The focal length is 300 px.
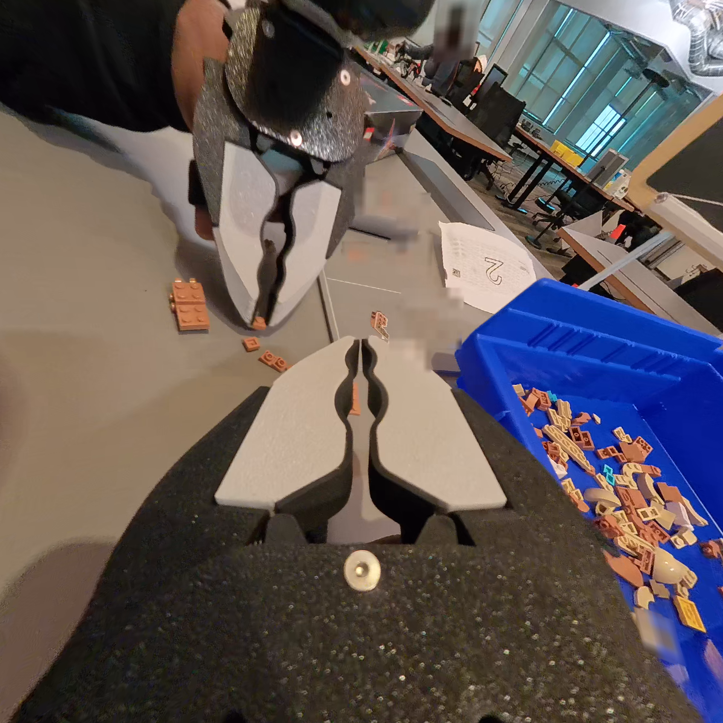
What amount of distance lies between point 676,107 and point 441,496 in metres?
7.750

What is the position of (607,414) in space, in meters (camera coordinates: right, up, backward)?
(0.259, -0.055, -0.320)

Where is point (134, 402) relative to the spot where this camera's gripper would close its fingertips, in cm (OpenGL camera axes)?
(-11.1, -3.0, -0.5)

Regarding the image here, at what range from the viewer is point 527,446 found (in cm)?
17.1

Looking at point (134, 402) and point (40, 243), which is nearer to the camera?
point (134, 402)

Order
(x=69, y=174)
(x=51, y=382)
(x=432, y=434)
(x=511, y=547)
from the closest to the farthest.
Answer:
(x=511, y=547) → (x=432, y=434) → (x=51, y=382) → (x=69, y=174)

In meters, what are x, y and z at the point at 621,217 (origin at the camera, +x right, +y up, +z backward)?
(3.824, 2.110, -4.455)

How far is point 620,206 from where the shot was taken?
358.3 centimetres

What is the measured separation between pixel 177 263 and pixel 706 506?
0.512 m

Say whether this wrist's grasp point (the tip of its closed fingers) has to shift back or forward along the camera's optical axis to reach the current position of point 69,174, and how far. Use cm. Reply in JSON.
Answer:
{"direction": "forward", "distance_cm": 7.5}

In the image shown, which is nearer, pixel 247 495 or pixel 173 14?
pixel 247 495

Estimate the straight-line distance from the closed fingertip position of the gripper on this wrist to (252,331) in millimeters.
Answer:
94

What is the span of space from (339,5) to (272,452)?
15.1cm

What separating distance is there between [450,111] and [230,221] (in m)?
3.209

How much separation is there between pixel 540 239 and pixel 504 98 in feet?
6.148

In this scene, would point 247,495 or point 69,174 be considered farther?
point 69,174

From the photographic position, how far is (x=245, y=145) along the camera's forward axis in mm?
155

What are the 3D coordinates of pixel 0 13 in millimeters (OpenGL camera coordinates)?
(-214, 207, -180)

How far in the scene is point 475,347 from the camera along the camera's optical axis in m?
0.214

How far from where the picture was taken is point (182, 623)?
0.043 metres

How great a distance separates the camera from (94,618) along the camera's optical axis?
47 millimetres

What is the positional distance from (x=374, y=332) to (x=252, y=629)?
21.8cm

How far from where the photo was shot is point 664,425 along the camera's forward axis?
0.329 meters

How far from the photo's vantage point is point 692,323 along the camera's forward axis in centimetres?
142.1

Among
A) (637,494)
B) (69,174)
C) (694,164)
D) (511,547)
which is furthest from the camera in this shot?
(694,164)

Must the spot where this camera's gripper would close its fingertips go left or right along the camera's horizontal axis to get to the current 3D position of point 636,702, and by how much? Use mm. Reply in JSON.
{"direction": "right", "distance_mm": 35}

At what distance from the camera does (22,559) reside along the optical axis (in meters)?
0.105
